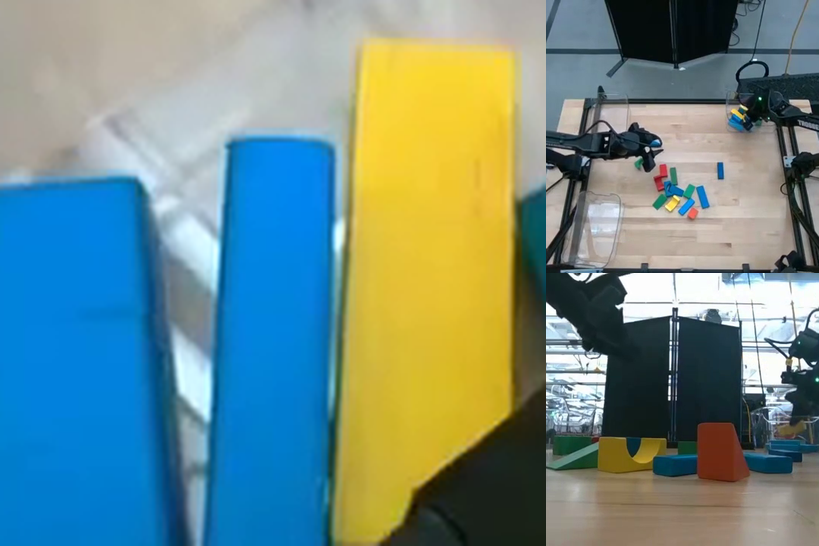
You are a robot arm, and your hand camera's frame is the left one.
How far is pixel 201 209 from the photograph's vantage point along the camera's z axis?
7.27 inches

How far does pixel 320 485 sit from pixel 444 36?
0.276 feet

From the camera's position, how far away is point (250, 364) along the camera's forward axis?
0.15 metres

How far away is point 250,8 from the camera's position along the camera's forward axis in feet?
0.64

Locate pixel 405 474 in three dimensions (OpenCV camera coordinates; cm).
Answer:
(1.8, 2.7, 15.1)

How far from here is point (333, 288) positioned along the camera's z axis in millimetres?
156

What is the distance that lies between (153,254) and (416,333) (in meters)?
0.04

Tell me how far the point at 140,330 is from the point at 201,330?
0.58 inches

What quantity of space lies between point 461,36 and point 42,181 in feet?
0.23

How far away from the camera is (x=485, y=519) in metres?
0.07

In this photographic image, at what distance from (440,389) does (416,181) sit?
0.101 feet

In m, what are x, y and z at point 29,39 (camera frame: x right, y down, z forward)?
(-0.037, -0.037, 0.194)

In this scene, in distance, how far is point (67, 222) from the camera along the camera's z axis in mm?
167

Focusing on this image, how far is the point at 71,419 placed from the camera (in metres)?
0.16

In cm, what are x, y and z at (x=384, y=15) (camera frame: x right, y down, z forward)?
(1.9, -4.4, 19.4)

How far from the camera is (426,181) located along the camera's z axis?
165 mm

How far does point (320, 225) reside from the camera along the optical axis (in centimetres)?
15.6

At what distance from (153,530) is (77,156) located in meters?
0.06
